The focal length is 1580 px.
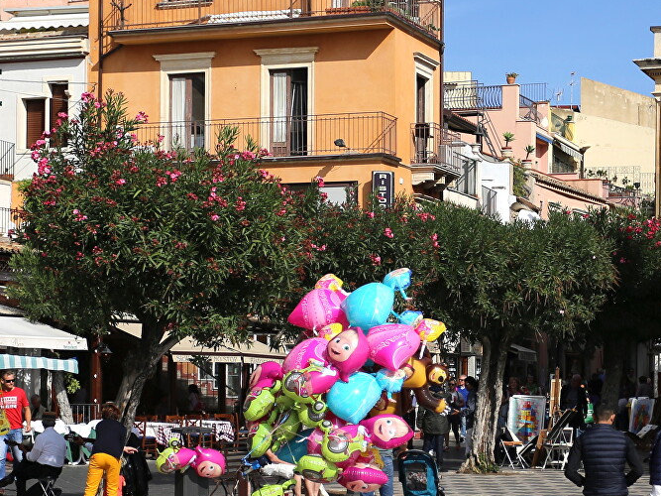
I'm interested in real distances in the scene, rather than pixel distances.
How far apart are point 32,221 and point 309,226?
23.0 ft

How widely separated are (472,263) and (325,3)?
526 inches

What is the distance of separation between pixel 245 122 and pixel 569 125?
37.5 metres

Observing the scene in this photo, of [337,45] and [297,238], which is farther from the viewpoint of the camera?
[337,45]

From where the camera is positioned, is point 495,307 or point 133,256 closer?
point 133,256

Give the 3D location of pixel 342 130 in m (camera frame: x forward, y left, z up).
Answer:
(39.23, -0.29, 2.91)

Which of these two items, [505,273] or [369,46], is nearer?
[505,273]

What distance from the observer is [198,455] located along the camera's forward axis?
15.0 metres

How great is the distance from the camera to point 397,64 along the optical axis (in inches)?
1547

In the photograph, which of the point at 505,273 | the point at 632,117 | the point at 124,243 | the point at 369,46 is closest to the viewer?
the point at 124,243

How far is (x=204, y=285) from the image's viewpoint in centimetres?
1990

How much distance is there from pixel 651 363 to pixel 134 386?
81.9 feet

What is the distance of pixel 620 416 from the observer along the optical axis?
120 ft

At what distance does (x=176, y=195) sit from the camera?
774 inches

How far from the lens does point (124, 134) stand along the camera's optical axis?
20.3 metres

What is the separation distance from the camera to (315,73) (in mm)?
39618

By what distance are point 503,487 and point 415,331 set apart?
39.1 feet

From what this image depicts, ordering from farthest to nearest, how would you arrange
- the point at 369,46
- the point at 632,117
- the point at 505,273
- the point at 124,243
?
the point at 632,117, the point at 369,46, the point at 505,273, the point at 124,243

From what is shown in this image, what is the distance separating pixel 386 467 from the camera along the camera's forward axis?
56.9 feet

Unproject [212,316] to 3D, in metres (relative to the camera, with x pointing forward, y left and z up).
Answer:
(20.21, 1.51, -0.88)

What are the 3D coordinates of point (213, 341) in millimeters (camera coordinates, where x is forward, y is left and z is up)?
(24322, 1805, -1447)

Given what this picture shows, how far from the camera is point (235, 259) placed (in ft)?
65.3

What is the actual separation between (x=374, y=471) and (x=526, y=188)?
1715 inches
